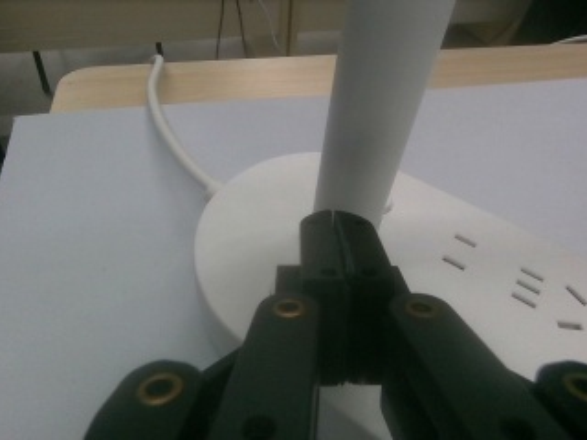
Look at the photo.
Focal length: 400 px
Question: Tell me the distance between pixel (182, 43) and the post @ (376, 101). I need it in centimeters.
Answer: 159.6 cm

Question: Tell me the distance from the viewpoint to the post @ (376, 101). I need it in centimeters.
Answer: 9.1 cm

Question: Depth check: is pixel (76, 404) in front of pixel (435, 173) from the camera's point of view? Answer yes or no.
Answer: yes

